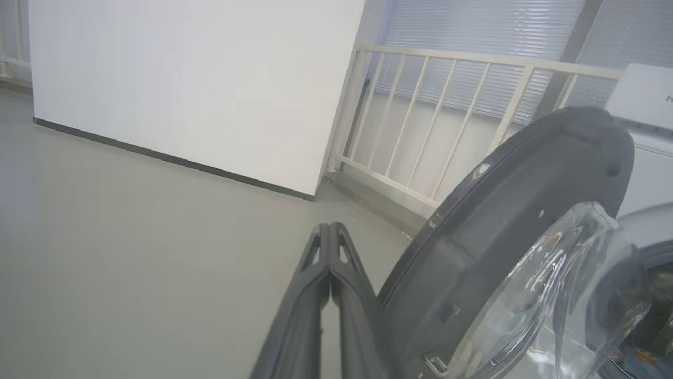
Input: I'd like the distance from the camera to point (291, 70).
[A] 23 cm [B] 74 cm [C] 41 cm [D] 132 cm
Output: [D] 132 cm
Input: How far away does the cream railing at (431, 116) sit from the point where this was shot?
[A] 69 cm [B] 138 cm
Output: [B] 138 cm
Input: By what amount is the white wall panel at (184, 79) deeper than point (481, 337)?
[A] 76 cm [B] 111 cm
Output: [B] 111 cm
